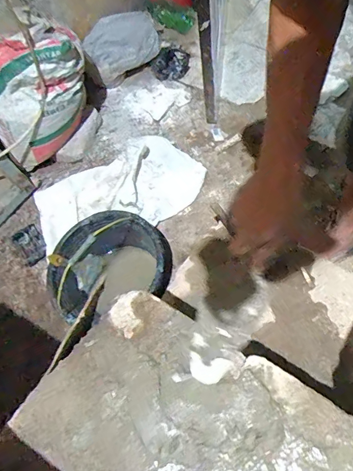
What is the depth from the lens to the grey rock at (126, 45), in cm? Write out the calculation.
Edges: (90, 60), (154, 21)
True size across the view: about 27.3 cm
Size in pixels = sqrt((154 - 90)^2 + (60 - 21)^2) = 75 px
Focal length: about 390 px
Distance from the camera = focal length * true size / size in pixels = 390 * 27.3 / 75 = 142.0 cm
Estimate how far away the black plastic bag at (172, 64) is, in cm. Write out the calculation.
Edges: (150, 64), (189, 64)
True size across the view: about 14.8 cm
Size in pixels = 189 - 150 = 39 px
Distance from the camera = focal length * true size / size in pixels = 390 * 14.8 / 39 = 148.0 cm
